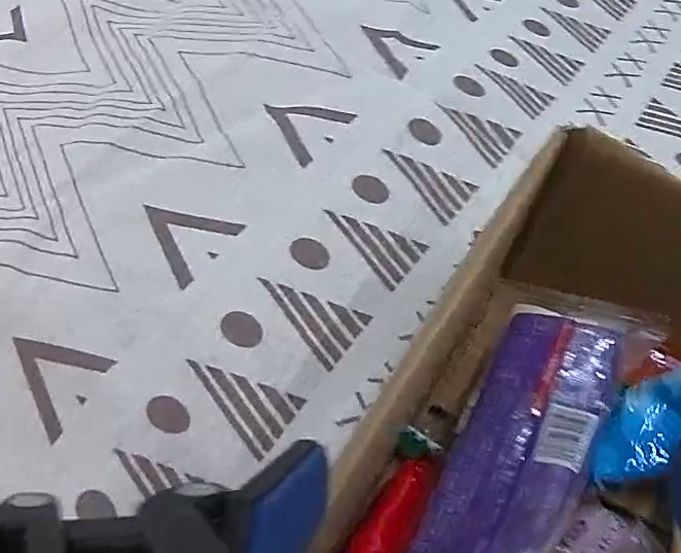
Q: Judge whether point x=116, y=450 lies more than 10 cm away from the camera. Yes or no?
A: Yes.
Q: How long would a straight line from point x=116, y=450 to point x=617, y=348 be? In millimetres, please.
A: 180 mm.
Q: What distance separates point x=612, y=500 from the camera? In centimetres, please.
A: 24.7 cm.
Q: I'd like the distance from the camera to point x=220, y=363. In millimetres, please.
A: 288 mm.
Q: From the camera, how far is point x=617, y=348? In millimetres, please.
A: 239 mm.
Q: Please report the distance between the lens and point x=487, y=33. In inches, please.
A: 16.5 in.
